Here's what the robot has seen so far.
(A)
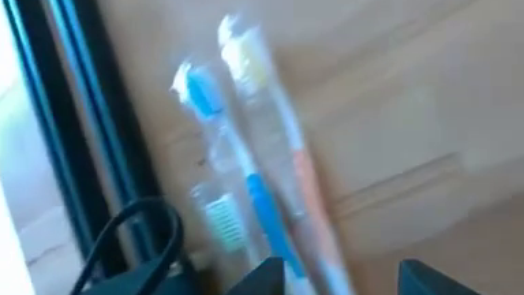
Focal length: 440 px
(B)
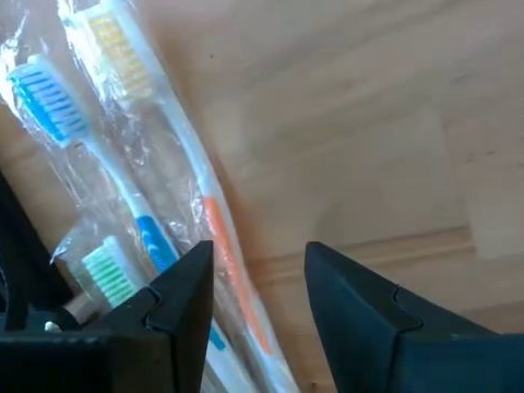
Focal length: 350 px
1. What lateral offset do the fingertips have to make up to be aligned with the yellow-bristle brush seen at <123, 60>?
left: 41 mm
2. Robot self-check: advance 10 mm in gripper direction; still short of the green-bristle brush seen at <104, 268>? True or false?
true
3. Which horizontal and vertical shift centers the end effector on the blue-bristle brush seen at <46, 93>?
left: 69 mm; up: 49 mm
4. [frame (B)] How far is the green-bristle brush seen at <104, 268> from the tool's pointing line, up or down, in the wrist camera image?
down: 18 mm
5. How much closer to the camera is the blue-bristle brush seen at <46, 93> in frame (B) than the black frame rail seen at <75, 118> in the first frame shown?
177 mm
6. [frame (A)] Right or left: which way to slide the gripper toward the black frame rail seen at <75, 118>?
left
